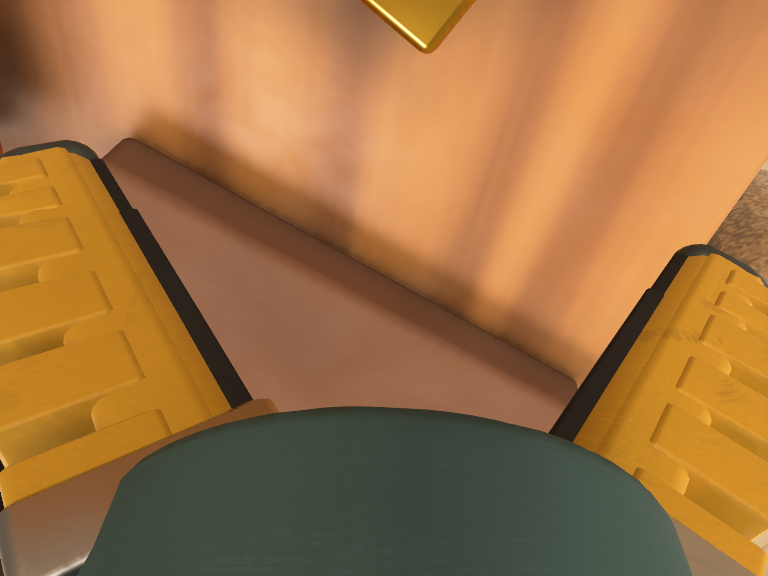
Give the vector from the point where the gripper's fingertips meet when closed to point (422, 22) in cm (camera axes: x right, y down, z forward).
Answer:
(0.7, -5.1, 0.3)

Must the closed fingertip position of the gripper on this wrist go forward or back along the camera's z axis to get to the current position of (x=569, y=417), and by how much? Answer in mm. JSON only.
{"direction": "back", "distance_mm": 43}

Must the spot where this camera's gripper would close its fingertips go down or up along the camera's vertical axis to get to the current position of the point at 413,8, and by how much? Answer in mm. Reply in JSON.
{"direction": "up", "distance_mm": 54}

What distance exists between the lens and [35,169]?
0.296 feet

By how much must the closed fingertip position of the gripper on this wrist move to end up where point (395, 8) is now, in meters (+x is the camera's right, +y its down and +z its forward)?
(0.001, -0.054, 0.002)

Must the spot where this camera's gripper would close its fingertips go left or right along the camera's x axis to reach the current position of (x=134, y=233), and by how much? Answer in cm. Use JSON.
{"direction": "left", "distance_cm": 4.1}

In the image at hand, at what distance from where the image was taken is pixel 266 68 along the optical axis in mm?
164

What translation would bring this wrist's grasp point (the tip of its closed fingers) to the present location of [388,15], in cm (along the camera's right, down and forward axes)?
(-0.1, -5.3, 0.3)

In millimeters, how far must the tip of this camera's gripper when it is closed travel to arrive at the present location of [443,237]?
81

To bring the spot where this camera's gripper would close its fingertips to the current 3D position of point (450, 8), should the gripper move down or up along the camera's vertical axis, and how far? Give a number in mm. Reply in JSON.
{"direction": "up", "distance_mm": 53}

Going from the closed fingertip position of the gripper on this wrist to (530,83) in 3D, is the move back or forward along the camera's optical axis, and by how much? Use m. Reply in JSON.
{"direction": "forward", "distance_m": 0.037}

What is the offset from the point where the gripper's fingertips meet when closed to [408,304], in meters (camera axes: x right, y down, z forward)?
(0.008, 0.013, 0.087)

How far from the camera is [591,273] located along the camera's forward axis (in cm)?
19.6

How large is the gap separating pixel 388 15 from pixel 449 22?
1.4cm

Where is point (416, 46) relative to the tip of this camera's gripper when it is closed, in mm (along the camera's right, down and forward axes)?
(6, -48, 7)

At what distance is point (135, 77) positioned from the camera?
0.173 metres

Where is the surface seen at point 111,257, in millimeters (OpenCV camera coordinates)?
(-39, -4, 79)

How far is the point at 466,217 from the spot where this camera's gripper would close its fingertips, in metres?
0.077
